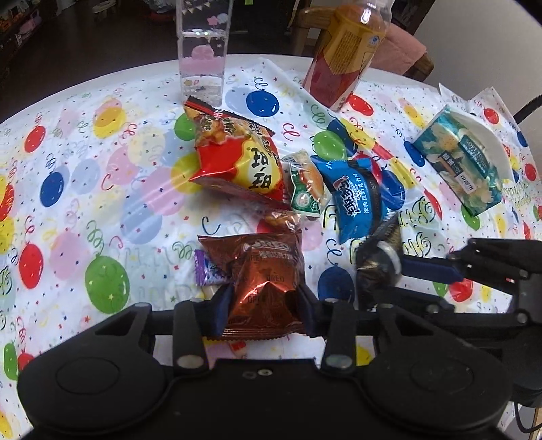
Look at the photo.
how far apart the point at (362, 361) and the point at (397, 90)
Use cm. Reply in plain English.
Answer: roughly 45.9 centimeters
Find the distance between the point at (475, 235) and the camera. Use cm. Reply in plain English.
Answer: I'd say 29.4 centimeters.
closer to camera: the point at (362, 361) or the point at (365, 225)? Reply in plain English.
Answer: I'd say the point at (362, 361).
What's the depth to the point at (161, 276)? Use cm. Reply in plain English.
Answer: Depth: 20.3 centimeters.
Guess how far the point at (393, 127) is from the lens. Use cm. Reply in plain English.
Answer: The point at (393, 127) sits about 33.0 centimeters away.
